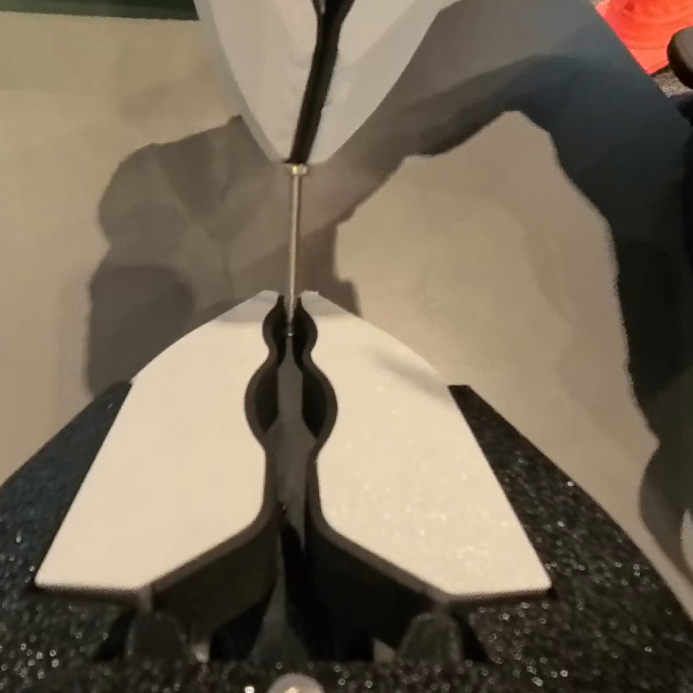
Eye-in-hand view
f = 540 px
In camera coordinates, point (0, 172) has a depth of 0.219m.
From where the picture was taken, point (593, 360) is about 0.205m away.
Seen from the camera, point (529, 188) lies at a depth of 0.252m.
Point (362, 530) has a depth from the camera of 0.072m.
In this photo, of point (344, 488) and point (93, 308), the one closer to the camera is point (344, 488).
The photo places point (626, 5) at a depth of 1.501m.
